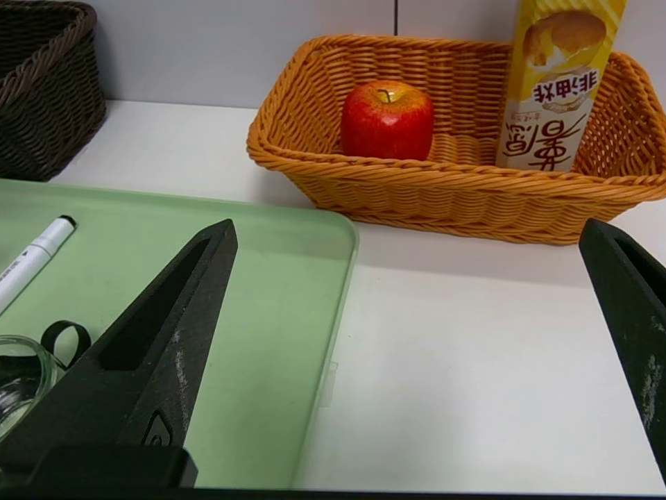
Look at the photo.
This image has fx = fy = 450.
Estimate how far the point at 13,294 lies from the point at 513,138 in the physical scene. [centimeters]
Around 40.4 cm, point to point.
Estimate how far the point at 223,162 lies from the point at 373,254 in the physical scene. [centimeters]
Around 19.6 cm, point to point.
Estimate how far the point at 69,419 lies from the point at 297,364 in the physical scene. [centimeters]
Around 24.1 cm, point to point.
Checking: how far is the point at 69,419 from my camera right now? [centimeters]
Roughly 7.1 cm from the viewpoint.
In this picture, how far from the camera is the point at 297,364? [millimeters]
Approximately 306 mm.
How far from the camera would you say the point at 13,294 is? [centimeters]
Approximately 36.2 cm.
